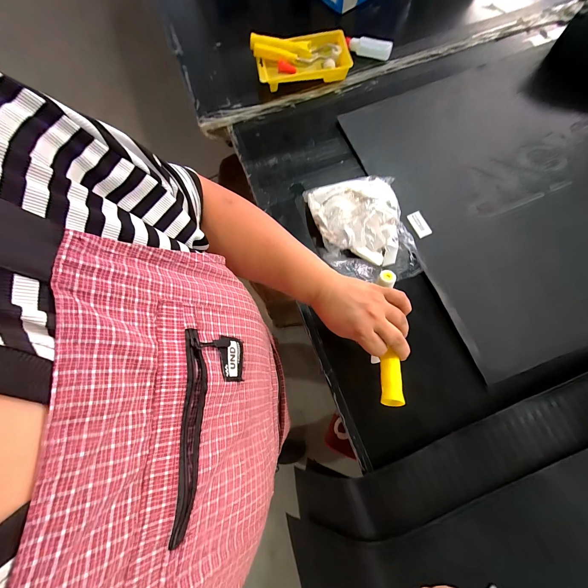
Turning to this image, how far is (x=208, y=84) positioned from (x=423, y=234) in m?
0.697

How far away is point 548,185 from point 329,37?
533 millimetres

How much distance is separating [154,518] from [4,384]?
0.109m

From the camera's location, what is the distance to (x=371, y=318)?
0.331 meters

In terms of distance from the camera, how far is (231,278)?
0.913 feet

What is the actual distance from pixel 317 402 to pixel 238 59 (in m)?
1.218

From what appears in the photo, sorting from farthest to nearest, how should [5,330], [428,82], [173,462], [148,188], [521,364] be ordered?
[428,82] > [521,364] > [148,188] > [173,462] > [5,330]

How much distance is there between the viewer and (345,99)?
0.585 meters

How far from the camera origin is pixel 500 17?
0.637m

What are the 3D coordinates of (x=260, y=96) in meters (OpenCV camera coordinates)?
(-0.071, -0.416, 0.580)

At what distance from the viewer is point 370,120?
576mm

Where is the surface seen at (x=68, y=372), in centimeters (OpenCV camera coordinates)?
(-11.8, 4.1, 14.4)

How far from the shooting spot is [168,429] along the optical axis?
0.180 meters

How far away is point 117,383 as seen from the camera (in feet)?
0.528

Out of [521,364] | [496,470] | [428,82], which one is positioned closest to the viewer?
[496,470]

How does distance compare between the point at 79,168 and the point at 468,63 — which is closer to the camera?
the point at 79,168

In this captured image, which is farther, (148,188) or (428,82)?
(428,82)

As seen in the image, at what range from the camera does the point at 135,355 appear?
0.171 metres

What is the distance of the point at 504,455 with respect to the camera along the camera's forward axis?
401mm

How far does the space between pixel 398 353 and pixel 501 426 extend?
22.4 cm

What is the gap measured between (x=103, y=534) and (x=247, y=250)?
284 mm

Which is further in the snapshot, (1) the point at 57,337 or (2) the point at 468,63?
(2) the point at 468,63

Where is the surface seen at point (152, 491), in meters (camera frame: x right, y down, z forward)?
(-0.085, 0.119, 0.166)
